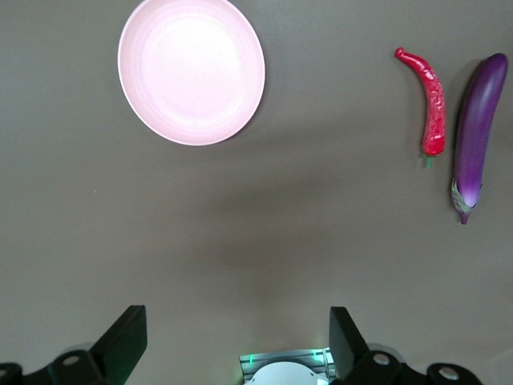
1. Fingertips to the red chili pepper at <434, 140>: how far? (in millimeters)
About 409 mm.
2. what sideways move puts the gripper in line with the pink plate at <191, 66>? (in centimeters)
Close to 8.4 cm to the left.
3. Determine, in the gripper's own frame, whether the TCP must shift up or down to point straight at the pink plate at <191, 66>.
For pointing at the pink plate at <191, 66>, the required vertical shift in the gripper frame is up.
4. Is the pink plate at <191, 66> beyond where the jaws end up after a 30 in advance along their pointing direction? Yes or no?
no
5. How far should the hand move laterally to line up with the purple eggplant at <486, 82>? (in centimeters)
Best guess: 31.0 cm to the right.
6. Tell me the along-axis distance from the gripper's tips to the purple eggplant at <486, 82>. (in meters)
About 0.259 m.
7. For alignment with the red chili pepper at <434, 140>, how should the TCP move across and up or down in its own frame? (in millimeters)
Move the gripper 262 mm to the right and 117 mm up.
